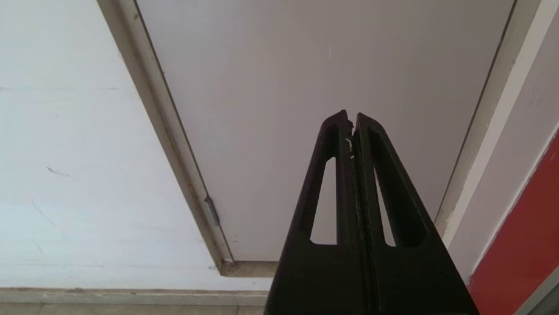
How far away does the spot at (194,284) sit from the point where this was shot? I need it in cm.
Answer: ~119.2 cm
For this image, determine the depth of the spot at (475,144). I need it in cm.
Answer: ~69.7 cm
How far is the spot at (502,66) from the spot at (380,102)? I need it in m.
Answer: ~0.193 m
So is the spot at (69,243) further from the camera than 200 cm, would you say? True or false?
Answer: false
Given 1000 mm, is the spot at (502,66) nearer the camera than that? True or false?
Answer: true
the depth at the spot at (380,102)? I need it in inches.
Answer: ~25.3 in
